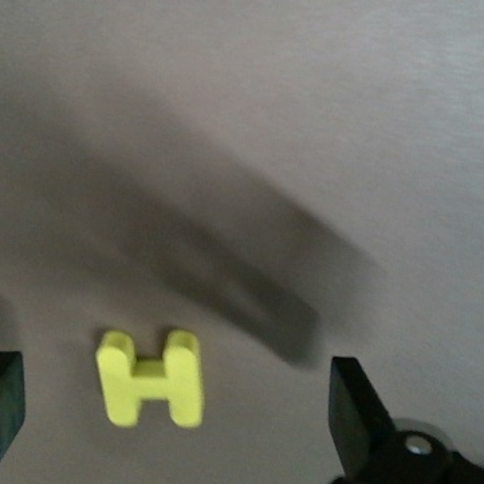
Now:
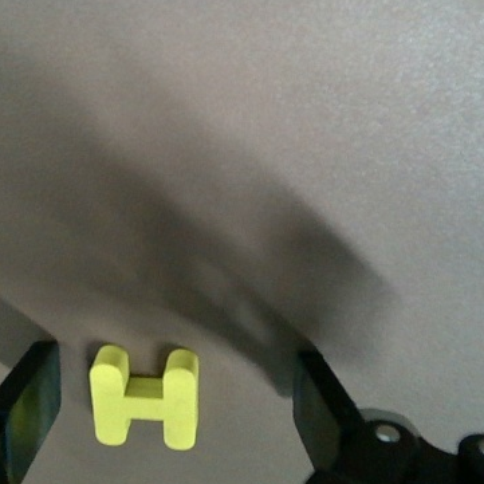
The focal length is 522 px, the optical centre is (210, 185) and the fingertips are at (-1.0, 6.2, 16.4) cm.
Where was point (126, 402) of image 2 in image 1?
[133, 383]
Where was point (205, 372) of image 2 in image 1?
[206, 351]
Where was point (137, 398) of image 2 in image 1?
[143, 379]
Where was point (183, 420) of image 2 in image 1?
[188, 398]
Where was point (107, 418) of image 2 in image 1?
[117, 400]
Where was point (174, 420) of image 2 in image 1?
[180, 398]
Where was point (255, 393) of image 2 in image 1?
[258, 370]
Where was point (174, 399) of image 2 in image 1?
[178, 379]
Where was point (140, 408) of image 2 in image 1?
[146, 388]
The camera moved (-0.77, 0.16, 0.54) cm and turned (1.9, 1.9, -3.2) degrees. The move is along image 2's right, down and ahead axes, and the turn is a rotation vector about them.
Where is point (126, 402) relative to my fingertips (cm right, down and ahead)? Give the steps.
Same point in image 1: (133, 383)
Lens distortion: small
Corrected for the turn = (133, 383) rotated by (-1.9, -1.9, 3.2) degrees = (102, 399)
Parallax in x = 102 - 126 = -24 px
Pixels from centre = 102 - 210 = -108 px
Depth = (focal length * move right - pixels from centre * move ahead) / parallax = (522 * (-0.77) - (-108) * 0.54) / (-24) = (-401.94 - (-58.32)) / (-24) = -343.62 / (-24) = 14.3 cm
Right of the camera = (x - centre x) * depth / focal length = (126 - 210) * 14.3 / 522 = -2.3 cm
Down from the camera = (y - centre y) * depth / focal length = (402 - 185) * 14.3 / 522 = 5.9 cm
From the fingertips = (right, down, depth) - fingertips = (-2.3, 5.9, 14.3) - (-1.0, 6.2, 16.4) = (-1.3, -0.3, -2.1) cm
Between the fingers? yes
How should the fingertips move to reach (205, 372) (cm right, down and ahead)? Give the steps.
Same point in image 1: (206, 351)
Lens distortion: small
Corrected for the turn = (206, 351) rotated by (-1.9, -1.9, 3.2) degrees = (179, 369)
Parallax in x = 179 - 205 = -26 px
Pixels from centre = 179 - 210 = -31 px
Depth = (focal length * move right - pixels from centre * move ahead) / parallax = (522 * (-0.77) - (-31) * 0.54) / (-26) = (-401.94 - (-16.74)) / (-26) = -385.2 / (-26) = 14.8 cm
Right of the camera = (x - centre x) * depth / focal length = (205 - 210) * 14.8 / 522 = -0.1 cm
Down from the camera = (y - centre y) * depth / focal length = (372 - 185) * 14.8 / 522 = 5.3 cm
From the fingertips = (right, down, depth) - fingertips = (-0.1, 5.3, 14.8) - (-1.0, 6.2, 16.4) = (0.9, -0.9, -1.6) cm
Between the fingers? maybe
